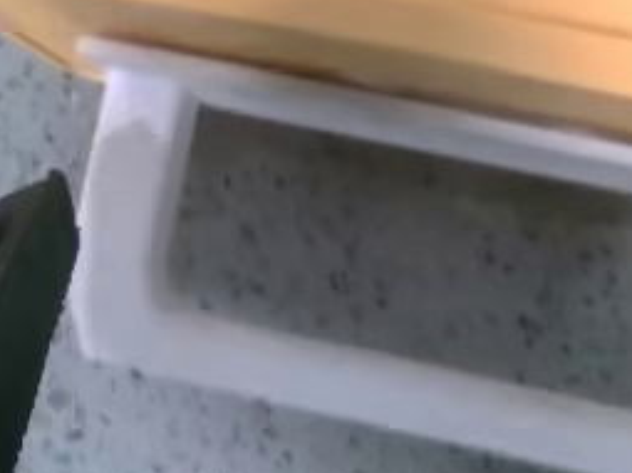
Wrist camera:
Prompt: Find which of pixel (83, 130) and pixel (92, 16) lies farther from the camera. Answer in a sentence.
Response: My answer is pixel (83, 130).

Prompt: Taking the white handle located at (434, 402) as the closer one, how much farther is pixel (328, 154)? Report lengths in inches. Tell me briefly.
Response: Around 1.8 inches deeper.

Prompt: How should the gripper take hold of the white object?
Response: Grip its long outer bar gently.

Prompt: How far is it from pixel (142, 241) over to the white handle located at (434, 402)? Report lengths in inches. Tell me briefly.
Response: ~2.4 inches

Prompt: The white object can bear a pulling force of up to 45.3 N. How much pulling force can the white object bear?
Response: 45.3 N

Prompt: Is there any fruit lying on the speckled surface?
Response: No, there isn't.

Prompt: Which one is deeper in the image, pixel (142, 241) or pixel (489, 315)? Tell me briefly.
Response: Probably pixel (489, 315).

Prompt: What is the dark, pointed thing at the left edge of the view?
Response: A gripper finger.

